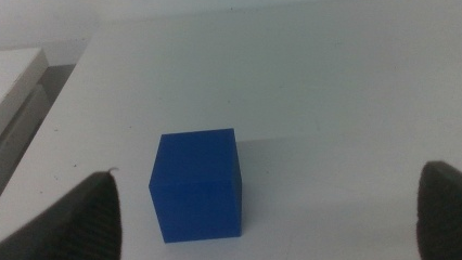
Operator: I need to center on the blue cube near (195,173). Shift left or right?
Robot: Left.
Operator: 0.3 metres forward along the gripper axis — would that still leave it short of the blue cube near (195,173)? Return a boolean.
Robot: False
